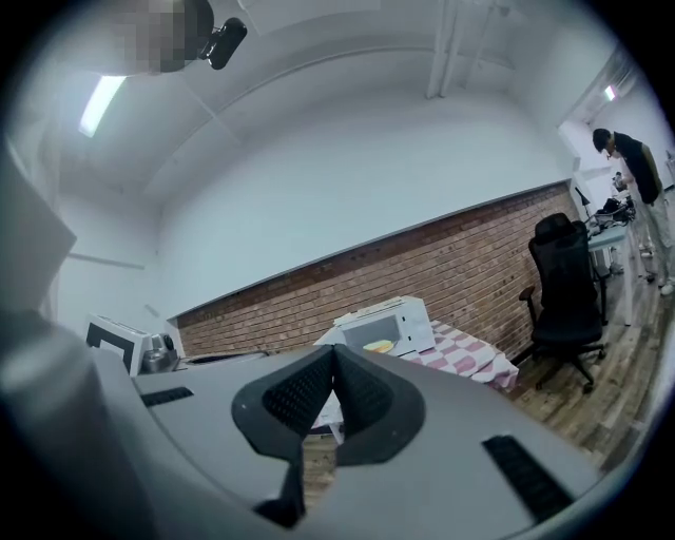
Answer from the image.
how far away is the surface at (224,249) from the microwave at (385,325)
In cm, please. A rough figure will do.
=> About 144 centimeters.
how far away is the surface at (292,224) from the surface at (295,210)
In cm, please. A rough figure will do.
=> About 11 centimeters.
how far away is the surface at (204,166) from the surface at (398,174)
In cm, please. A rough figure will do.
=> About 224 centimeters.
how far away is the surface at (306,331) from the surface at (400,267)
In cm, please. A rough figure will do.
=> About 87 centimeters.
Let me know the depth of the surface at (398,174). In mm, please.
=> It's about 1070 millimeters away.
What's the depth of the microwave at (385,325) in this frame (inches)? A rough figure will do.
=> Somewhere near 38 inches.
